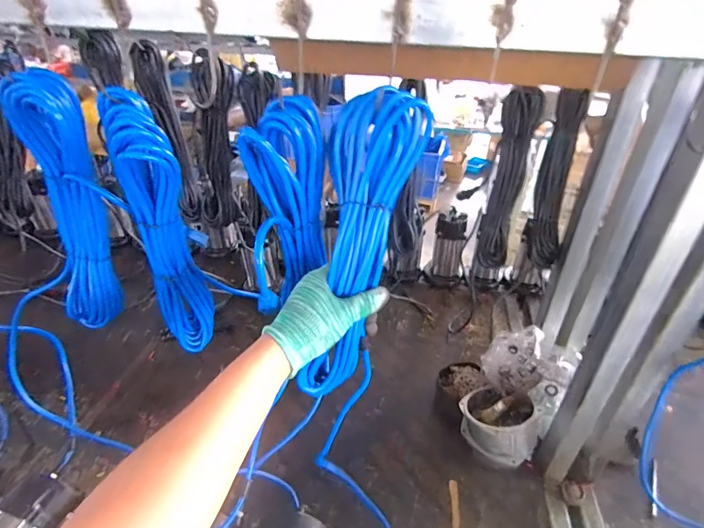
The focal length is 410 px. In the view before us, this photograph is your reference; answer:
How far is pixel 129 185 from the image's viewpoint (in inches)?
18.74

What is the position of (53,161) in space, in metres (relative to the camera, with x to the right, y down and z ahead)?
(-0.354, -0.122, 0.500)

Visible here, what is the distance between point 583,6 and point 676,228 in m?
0.267

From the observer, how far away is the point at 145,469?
13.18 inches

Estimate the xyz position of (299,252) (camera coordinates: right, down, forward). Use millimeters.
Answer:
(-63, -14, 500)

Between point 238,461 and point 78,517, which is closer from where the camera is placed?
point 78,517

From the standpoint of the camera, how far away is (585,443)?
2.257 ft

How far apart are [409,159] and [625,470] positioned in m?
0.732

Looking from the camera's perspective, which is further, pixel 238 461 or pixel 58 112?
pixel 58 112

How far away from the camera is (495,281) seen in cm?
125.2

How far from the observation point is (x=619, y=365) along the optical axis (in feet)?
1.863

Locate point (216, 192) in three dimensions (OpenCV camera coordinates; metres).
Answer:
(-0.286, -0.152, 0.876)

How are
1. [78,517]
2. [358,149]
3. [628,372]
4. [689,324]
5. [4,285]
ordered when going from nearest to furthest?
[78,517], [358,149], [689,324], [628,372], [4,285]

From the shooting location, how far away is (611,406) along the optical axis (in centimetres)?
63.4

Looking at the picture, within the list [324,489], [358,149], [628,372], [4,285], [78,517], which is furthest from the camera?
[4,285]

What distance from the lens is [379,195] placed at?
42.6 cm

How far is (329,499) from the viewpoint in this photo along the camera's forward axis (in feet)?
2.415

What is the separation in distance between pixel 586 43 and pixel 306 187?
1.011ft

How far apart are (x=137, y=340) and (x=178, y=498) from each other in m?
0.832

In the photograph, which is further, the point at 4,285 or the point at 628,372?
the point at 4,285

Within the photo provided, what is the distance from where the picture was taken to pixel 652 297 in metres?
0.500

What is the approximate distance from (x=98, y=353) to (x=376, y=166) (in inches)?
37.83

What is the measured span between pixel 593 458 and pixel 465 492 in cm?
23.8
